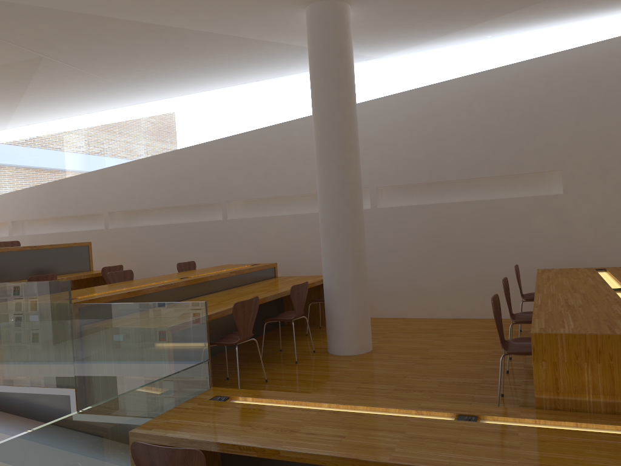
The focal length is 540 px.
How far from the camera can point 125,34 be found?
18.9 feet

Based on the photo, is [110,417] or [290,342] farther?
[290,342]

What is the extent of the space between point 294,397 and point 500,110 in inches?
175

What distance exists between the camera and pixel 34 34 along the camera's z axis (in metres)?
5.68

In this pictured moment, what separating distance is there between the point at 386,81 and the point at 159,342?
458 centimetres

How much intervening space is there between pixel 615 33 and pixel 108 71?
5911mm

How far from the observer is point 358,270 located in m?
4.97

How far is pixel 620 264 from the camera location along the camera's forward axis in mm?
5711

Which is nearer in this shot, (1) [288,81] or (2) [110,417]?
(2) [110,417]

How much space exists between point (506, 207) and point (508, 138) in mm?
777

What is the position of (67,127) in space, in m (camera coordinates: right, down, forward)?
(-4.04, -1.75, 8.93)

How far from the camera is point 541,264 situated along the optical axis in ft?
19.7

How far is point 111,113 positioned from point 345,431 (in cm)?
743

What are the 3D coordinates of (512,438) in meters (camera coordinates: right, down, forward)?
(0.88, 0.89, 2.34)

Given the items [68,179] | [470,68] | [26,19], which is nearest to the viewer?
[26,19]

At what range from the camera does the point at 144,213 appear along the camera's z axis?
27.8ft

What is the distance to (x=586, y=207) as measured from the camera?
19.1ft

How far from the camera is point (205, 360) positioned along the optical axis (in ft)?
11.3

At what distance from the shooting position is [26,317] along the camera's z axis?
3.92m

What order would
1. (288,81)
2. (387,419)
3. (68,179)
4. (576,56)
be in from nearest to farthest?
(387,419), (576,56), (288,81), (68,179)

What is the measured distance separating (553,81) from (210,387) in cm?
490

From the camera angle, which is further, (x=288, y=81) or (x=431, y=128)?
(x=288, y=81)

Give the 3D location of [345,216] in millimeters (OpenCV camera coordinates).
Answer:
(326, -153, 4936)
